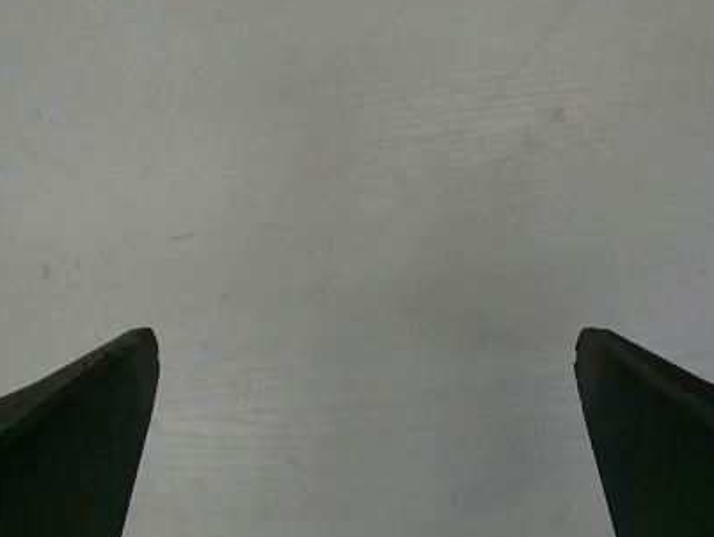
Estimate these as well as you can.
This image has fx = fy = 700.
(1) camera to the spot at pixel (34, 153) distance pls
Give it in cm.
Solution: 28.4cm
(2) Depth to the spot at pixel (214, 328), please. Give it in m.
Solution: 0.275m
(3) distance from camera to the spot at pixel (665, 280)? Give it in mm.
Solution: 239mm
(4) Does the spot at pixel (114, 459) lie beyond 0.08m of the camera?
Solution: Yes
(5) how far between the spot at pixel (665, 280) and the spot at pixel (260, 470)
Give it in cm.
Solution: 16.7cm
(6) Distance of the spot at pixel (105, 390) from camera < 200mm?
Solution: Yes
